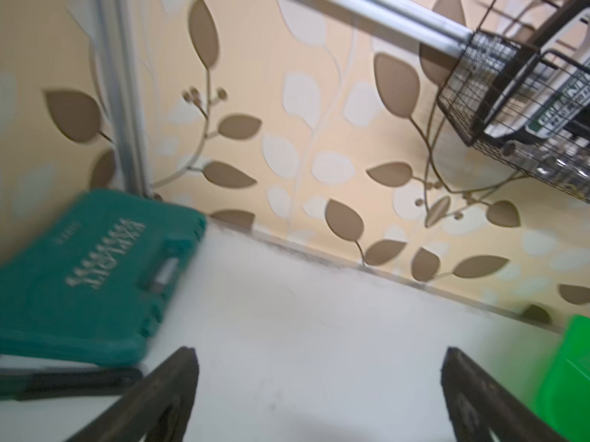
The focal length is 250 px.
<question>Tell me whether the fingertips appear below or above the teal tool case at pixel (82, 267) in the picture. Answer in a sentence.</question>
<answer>In the picture, the fingertips are below the teal tool case at pixel (82, 267).</answer>
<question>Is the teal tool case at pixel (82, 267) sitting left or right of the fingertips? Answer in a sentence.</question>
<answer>To grasp the teal tool case at pixel (82, 267), the jaws have to slide left.</answer>
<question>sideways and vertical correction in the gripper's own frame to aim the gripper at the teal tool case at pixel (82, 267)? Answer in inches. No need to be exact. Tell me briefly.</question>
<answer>Move 12 inches to the left and 4 inches down.</answer>
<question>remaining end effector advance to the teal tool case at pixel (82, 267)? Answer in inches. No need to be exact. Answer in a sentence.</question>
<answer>The axial distance from the jaws to the teal tool case at pixel (82, 267) is 8 inches.</answer>
